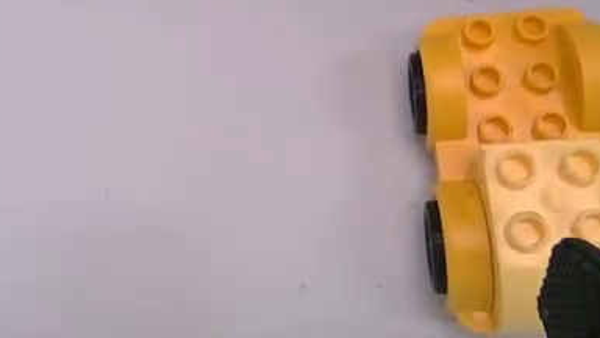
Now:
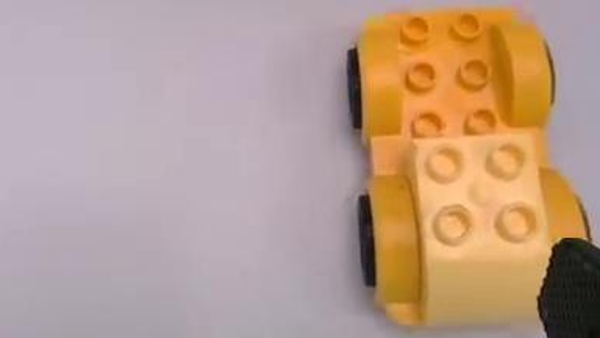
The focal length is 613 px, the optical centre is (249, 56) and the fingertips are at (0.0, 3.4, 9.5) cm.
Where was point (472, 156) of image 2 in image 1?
[543, 161]
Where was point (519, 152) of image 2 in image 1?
[593, 158]
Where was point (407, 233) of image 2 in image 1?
[478, 240]
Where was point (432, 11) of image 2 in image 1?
[495, 14]
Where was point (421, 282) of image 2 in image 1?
[494, 289]
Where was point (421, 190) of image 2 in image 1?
[491, 196]
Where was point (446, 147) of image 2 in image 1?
[516, 153]
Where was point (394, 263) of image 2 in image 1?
[466, 270]
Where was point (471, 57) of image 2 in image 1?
[537, 59]
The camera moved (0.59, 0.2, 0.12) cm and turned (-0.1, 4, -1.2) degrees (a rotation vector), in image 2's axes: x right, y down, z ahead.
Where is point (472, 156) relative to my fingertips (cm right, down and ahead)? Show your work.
In image 1: (543, 161)
Lens distortion: small, but the shift is too small to rely on once the turn is undone
Depth ~ 16.5 cm
Right of the camera = (x - centre x) * depth / focal length = (472 - 249) * 16.5 / 613 = 6.0 cm
Down from the camera = (y - centre y) * depth / focal length = (156 - 56) * 16.5 / 613 = 2.7 cm
From the fingertips = (right, down, depth) - fingertips = (6.0, 2.7, 16.5) - (0.0, 3.4, 9.5) = (6.0, -0.7, 7.0) cm
If I closed now, would that point be between the fingertips? no
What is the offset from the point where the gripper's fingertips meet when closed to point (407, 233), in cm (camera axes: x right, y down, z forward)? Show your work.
In image 1: (478, 240)
Lens distortion: small, but the shift is too small to rely on once the turn is undone
Depth ~ 16.4 cm
Right of the camera = (x - centre x) * depth / focal length = (407 - 249) * 16.4 / 613 = 4.2 cm
Down from the camera = (y - centre y) * depth / focal length = (233 - 56) * 16.4 / 613 = 4.7 cm
From the fingertips = (right, down, depth) - fingertips = (4.2, 4.7, 16.4) - (0.0, 3.4, 9.5) = (4.2, 1.3, 6.9) cm
If I closed now, would that point be between the fingertips? no
